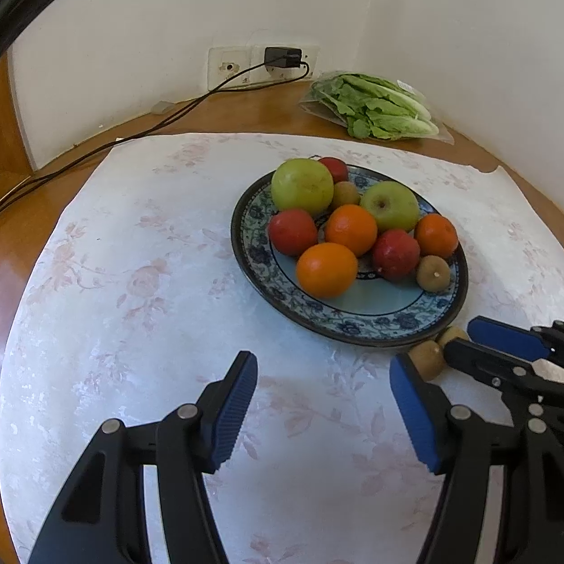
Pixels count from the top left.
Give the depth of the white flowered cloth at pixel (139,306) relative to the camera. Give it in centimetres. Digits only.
14.1

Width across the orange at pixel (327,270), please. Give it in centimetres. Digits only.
3.5

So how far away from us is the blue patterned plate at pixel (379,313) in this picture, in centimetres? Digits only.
16.8

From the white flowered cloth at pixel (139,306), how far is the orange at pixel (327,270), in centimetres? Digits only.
11.6

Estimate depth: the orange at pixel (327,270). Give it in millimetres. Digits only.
146

